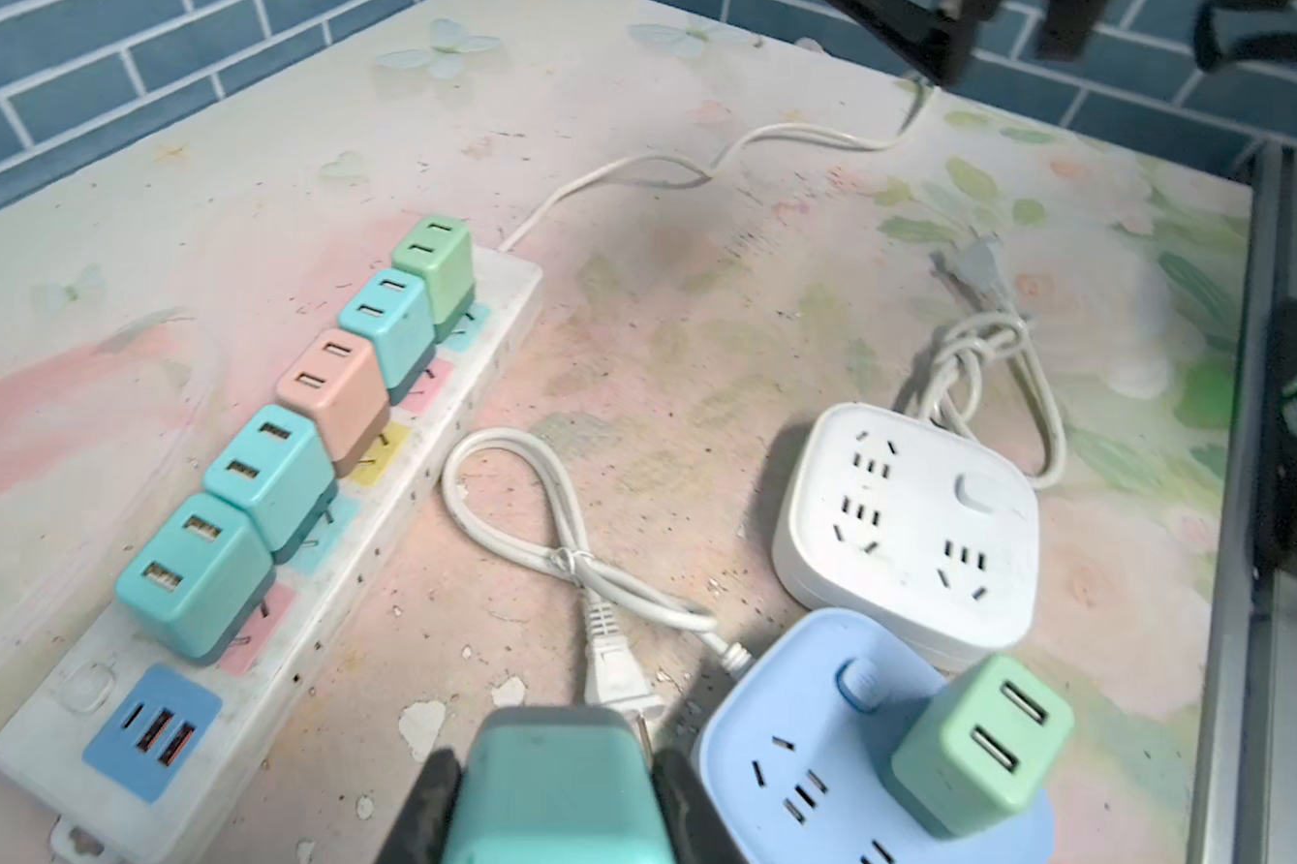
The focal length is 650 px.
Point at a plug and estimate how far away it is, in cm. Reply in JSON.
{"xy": [559, 843], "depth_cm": 7.0}
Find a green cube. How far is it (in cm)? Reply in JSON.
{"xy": [980, 748], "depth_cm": 18.9}
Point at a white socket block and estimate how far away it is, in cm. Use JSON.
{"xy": [914, 533], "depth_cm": 27.9}
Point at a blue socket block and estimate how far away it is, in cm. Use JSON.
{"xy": [784, 804], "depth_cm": 21.9}
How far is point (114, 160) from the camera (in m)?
0.499
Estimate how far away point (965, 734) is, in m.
0.189
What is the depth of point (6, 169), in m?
0.486
